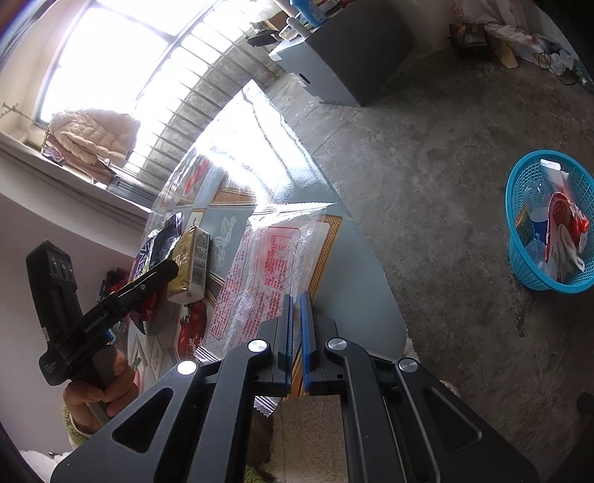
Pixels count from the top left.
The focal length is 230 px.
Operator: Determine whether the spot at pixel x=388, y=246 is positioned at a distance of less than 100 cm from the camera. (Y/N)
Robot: Y
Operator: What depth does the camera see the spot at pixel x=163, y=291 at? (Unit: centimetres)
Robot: Depth: 29 cm.
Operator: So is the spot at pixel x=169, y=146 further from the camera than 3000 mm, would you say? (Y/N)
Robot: N
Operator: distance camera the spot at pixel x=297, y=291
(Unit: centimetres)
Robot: The spot at pixel x=297, y=291 sits about 13 cm away.
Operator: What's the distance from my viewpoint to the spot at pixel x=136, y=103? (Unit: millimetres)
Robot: Roughly 1513 mm.
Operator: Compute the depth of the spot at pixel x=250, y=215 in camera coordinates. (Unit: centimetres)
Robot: The camera is 19 cm from the spot at pixel x=250, y=215.
